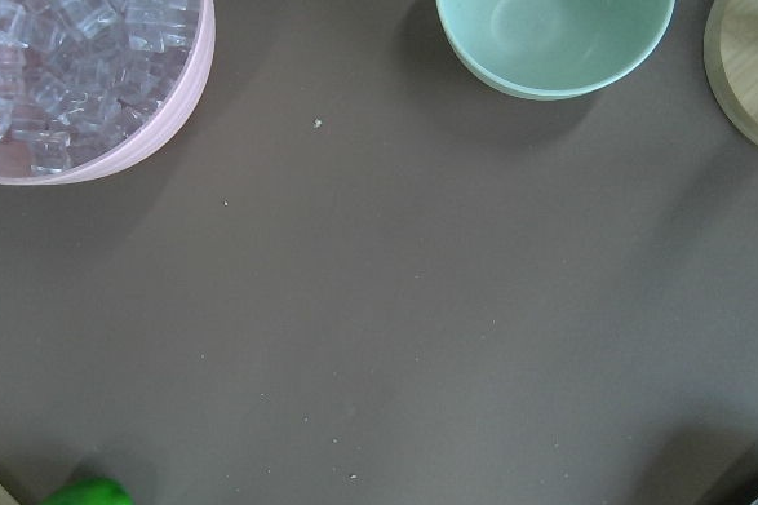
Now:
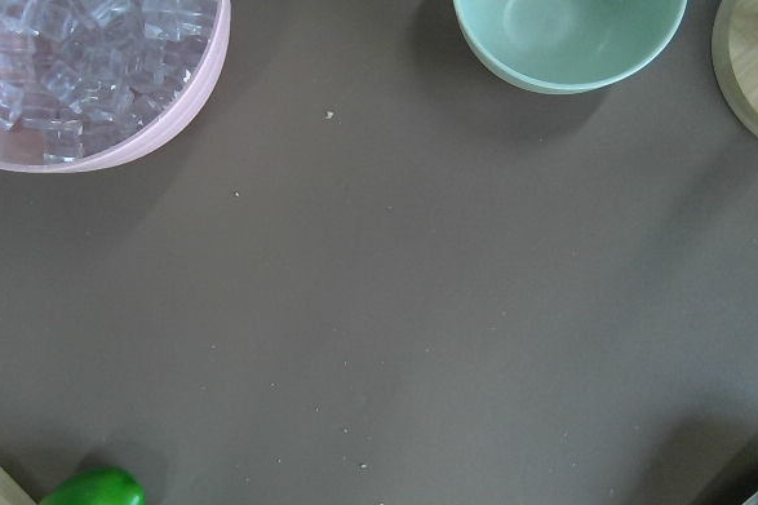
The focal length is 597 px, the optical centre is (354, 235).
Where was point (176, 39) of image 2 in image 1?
[160, 50]
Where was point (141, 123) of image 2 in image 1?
[125, 134]
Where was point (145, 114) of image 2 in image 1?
[129, 125]
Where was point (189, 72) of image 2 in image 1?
[172, 83]
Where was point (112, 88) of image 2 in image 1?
[99, 99]
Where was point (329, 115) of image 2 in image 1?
[318, 123]
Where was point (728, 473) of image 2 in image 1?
[725, 483]
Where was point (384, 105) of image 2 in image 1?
[372, 112]
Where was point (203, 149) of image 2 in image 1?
[192, 158]
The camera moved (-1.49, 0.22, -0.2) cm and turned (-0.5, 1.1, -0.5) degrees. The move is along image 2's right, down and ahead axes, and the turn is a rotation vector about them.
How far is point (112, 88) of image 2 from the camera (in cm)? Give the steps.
Same point in image 1: (99, 99)
Lens distortion: small
Without the rotation = (99, 99) rotated by (0.5, -1.1, 0.5) degrees = (86, 90)
Disparity in x = 86 - 112 = -26 px
Pixels from centre = 86 - 354 = -268 px
Depth = (focal length × move right - pixels from centre × move ahead) / disparity = (597 × (-1.49) - (-268) × (-0.2)) / (-26) = (-889.53 - 53.6) / (-26) = -943.13 / (-26) = 36.3 cm
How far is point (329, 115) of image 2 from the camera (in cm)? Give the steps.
Same point in image 1: (318, 123)
Lens distortion: small
Without the rotation = (318, 123) rotated by (0.5, -1.1, 0.5) degrees = (307, 117)
Disparity in x = 307 - 329 = -22 px
Pixels from centre = 307 - 354 = -47 px
Depth = (focal length × move right - pixels from centre × move ahead) / disparity = (597 × (-1.49) - (-47) × (-0.2)) / (-22) = (-889.53 - 9.4) / (-22) = -898.93 / (-22) = 40.9 cm
